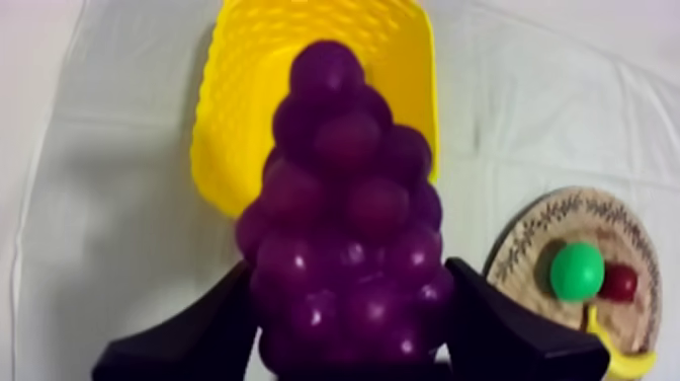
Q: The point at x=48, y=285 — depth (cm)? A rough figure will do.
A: Maybe 35 cm.
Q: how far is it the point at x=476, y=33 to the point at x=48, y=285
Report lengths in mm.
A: Looks like 613 mm.
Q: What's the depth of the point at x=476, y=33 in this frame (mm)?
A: Close to 461 mm.
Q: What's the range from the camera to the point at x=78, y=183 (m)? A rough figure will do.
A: The camera is 0.37 m from the point at x=78, y=183.
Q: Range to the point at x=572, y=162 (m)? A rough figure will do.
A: Approximately 0.44 m.
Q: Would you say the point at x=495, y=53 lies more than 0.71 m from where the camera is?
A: No.
